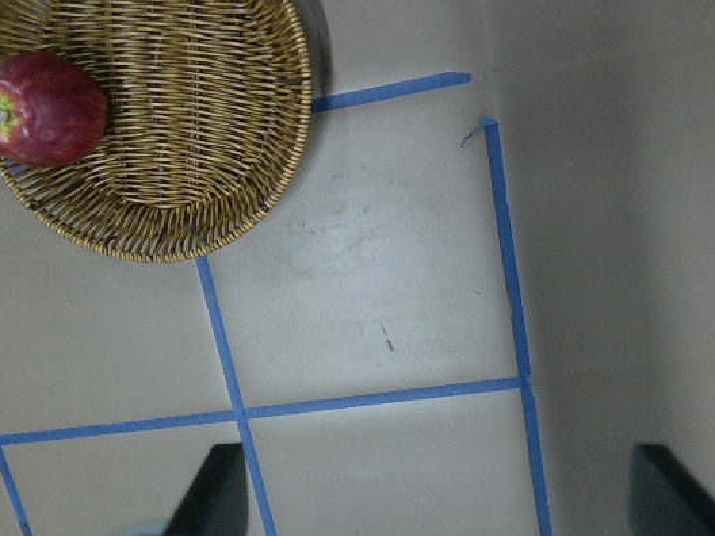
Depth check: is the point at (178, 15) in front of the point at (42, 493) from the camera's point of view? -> Yes.
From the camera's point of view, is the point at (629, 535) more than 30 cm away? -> Yes.
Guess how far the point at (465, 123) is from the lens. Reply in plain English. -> 45.4 cm, roughly.
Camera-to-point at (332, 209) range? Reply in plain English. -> Looks like 48.7 cm.
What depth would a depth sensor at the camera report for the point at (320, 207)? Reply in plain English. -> The camera is 48.9 cm from the point at (320, 207).
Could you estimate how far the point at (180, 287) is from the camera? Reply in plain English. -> Around 52.5 cm.
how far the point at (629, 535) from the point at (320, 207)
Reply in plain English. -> Somewhere around 37.3 cm.
